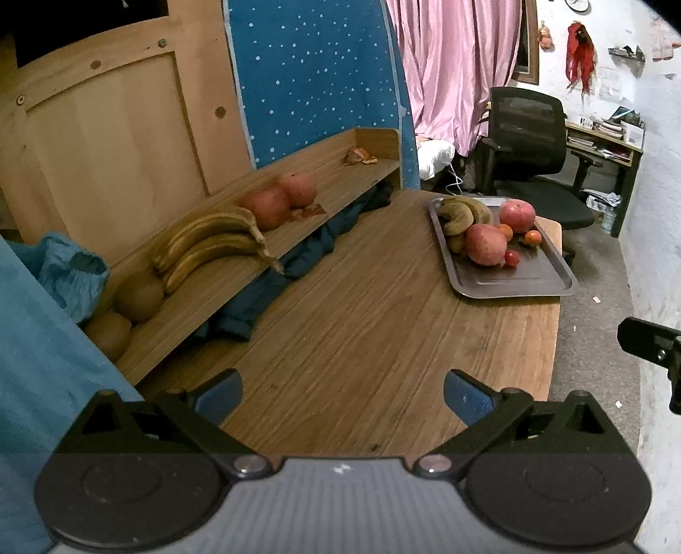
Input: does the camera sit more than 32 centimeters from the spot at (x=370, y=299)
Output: yes
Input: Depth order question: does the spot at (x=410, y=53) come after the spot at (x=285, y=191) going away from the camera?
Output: yes
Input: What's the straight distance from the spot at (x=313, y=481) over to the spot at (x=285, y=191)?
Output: 45.8 centimeters
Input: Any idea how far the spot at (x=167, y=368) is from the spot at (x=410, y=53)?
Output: 274.1 centimeters
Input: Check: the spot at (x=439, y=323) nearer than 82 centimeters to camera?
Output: yes
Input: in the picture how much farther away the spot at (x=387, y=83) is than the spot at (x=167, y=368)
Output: 25.9 centimeters
